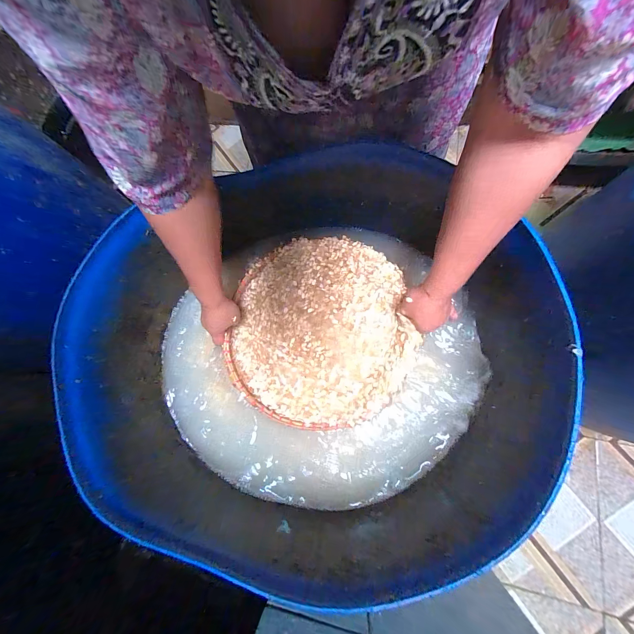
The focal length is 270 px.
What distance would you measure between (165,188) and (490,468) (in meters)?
0.516

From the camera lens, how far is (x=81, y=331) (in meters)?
0.403

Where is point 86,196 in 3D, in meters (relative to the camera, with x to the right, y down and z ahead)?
(-0.440, -0.229, 0.510)

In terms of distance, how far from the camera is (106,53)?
0.543ft

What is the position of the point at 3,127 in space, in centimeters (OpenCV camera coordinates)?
(-47.8, -29.0, 40.8)

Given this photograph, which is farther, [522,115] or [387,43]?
[522,115]

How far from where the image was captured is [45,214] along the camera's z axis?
43.5cm

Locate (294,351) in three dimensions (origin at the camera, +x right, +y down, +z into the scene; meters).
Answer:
(-0.042, 0.065, 0.500)

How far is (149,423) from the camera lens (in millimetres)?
471

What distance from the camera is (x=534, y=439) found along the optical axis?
31.5cm

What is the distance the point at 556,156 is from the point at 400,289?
0.874 feet

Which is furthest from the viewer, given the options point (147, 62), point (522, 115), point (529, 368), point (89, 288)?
point (89, 288)

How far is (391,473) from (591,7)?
539 mm

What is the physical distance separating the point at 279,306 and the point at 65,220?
39.4cm

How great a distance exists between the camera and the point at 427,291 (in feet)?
1.234

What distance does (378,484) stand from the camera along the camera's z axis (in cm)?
45.7

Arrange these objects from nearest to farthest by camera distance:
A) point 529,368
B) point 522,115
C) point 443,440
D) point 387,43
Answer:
point 387,43 < point 522,115 < point 529,368 < point 443,440

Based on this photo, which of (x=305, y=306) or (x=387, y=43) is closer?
(x=387, y=43)

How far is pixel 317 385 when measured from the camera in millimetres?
478

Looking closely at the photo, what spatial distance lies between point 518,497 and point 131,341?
23.58 inches

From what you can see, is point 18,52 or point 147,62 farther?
point 18,52

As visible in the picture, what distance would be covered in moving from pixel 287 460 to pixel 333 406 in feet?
0.450

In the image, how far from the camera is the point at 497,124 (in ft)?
0.735
